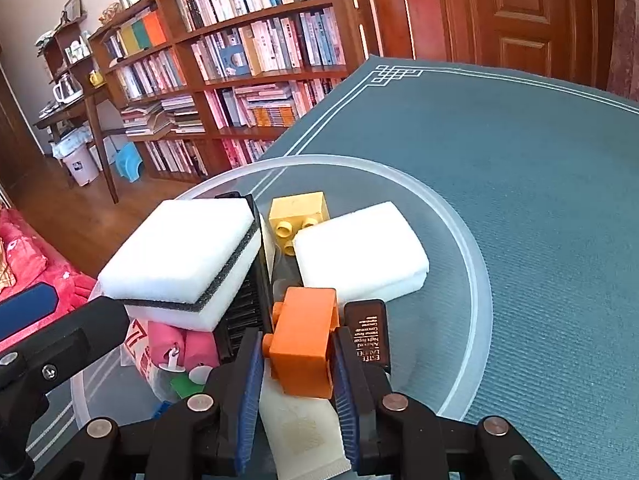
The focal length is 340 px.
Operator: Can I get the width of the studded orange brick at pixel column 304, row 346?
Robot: I'd say 23 mm.
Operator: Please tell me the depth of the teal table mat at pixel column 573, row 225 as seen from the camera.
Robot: 162 mm from the camera.
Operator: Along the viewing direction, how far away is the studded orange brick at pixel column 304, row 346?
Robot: The studded orange brick at pixel column 304, row 346 sits about 107 mm away.
